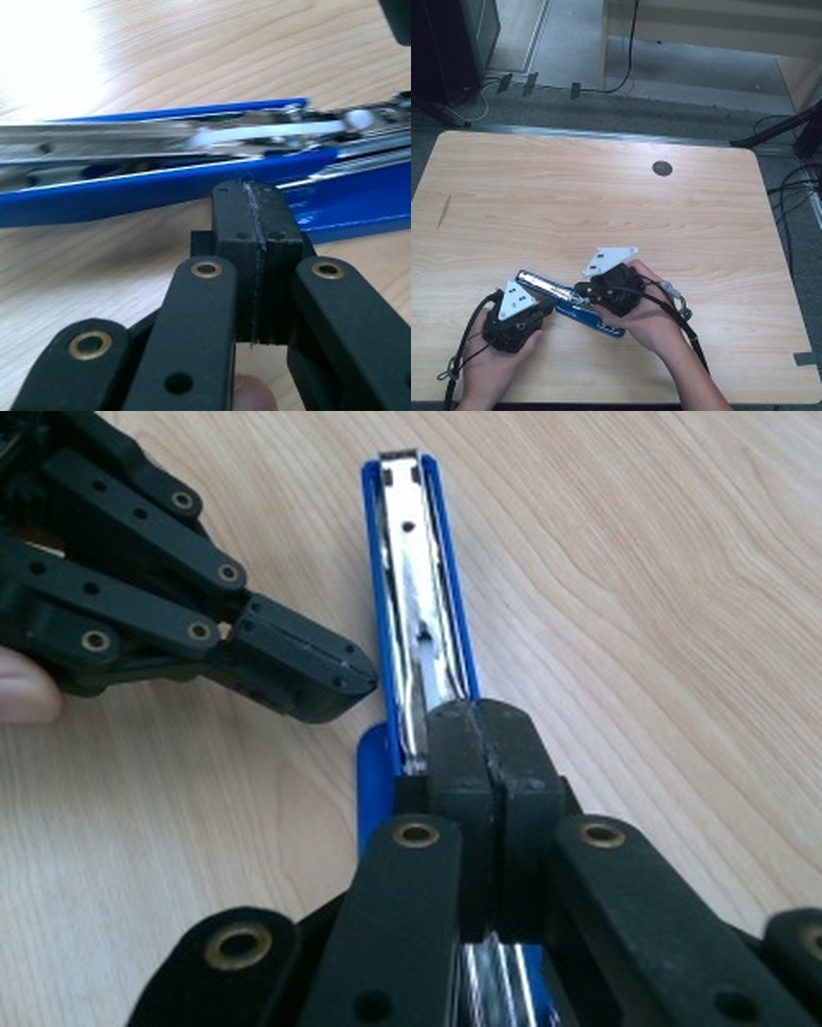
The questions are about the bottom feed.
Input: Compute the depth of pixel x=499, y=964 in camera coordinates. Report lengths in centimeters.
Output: 11 cm
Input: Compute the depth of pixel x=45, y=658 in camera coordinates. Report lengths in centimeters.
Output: 12 cm
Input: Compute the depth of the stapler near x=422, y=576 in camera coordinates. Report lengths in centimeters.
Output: 16 cm
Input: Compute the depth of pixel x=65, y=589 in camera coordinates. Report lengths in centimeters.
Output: 12 cm
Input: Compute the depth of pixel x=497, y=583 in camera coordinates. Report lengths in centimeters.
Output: 21 cm
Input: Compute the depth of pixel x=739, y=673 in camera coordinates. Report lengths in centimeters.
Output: 19 cm
